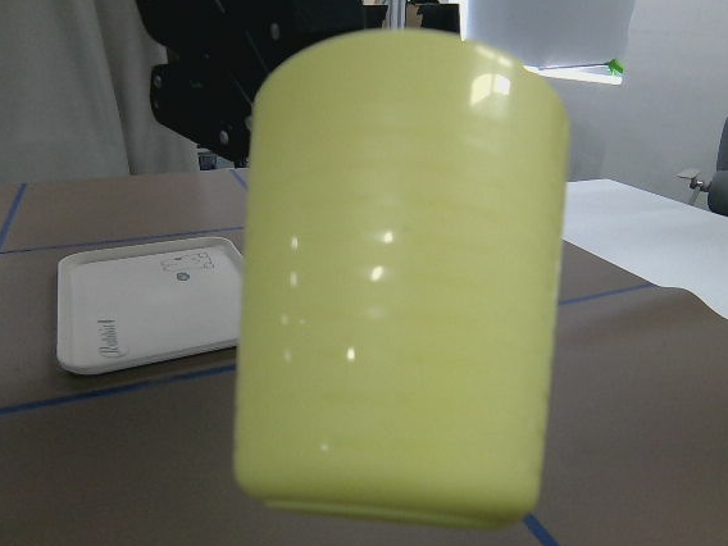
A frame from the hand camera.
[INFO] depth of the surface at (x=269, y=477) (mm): 117
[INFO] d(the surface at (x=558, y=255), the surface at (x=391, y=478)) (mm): 64
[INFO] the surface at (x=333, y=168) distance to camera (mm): 119
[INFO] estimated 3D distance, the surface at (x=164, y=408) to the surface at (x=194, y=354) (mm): 90
